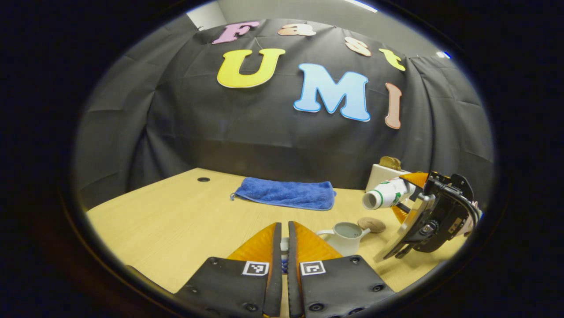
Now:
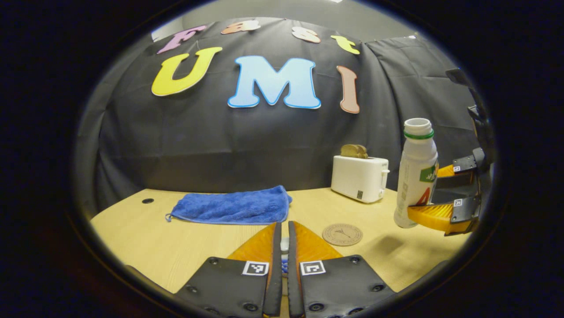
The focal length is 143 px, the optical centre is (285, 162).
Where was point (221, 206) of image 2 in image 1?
[282, 191]
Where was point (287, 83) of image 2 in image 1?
[344, 95]
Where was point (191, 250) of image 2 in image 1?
[258, 222]
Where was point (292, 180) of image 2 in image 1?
[336, 179]
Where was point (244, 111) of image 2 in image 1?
[306, 115]
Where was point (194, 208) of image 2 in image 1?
[259, 190]
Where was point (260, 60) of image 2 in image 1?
[321, 69]
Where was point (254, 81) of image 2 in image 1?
[317, 89]
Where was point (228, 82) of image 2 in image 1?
[292, 85]
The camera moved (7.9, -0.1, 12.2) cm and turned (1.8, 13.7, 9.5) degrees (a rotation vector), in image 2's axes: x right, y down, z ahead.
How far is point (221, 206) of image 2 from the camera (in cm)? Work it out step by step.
In image 1: (282, 191)
Lens distortion: too large to triangulate
Depth by eye ~ 38.0 cm
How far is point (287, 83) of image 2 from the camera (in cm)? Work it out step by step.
In image 1: (344, 95)
Lens distortion: too large to triangulate
Depth by eye ~ 57.5 cm
